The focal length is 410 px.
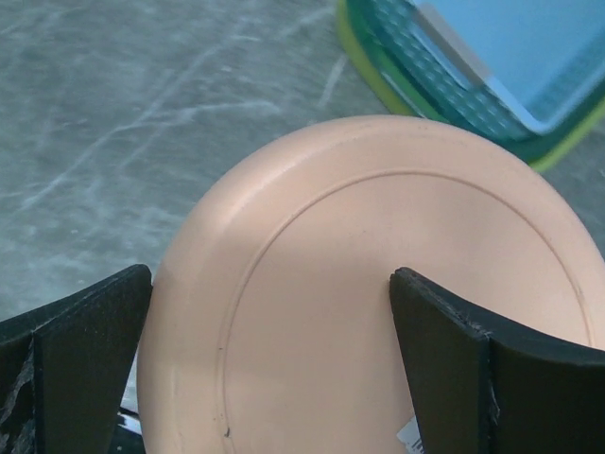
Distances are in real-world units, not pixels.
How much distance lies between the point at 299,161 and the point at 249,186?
20 mm

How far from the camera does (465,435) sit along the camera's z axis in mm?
90

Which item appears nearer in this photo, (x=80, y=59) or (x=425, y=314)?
(x=425, y=314)

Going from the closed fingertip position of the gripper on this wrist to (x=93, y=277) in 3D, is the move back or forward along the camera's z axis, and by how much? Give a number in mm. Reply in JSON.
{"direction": "forward", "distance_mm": 205}

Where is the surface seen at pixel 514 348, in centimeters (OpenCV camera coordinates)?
(3.8, 2.2, 7.4)

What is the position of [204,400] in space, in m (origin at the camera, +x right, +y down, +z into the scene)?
(-0.031, 0.054, 0.127)

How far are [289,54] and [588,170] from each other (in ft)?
1.220

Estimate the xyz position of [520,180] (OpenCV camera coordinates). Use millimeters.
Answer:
(83, -18, 158)

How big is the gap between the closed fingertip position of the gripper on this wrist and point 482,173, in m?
0.087

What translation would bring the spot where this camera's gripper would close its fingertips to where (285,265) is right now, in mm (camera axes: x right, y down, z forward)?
(6, -5, -10)

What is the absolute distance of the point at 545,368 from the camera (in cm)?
6.2

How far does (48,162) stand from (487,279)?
1.202ft

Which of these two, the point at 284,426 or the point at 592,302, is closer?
the point at 284,426

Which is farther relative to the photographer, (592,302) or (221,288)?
(592,302)

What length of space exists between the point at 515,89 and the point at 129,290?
43.6 cm

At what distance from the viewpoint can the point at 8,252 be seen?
0.341 meters

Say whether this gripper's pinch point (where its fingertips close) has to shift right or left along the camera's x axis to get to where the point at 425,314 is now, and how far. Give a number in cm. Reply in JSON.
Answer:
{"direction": "right", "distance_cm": 4.5}

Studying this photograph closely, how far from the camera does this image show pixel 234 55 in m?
0.406

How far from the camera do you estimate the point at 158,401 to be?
124 mm

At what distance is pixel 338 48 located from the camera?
0.433 metres

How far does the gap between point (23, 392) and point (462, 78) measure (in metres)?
0.361

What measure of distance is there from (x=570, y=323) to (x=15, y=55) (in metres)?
0.457

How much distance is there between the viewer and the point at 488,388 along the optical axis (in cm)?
7.9

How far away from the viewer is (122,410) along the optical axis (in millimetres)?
348

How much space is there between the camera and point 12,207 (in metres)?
0.345

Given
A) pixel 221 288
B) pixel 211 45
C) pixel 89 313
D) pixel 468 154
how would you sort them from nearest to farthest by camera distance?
pixel 89 313, pixel 221 288, pixel 468 154, pixel 211 45

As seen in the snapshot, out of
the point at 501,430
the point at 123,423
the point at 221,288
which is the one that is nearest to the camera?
the point at 501,430
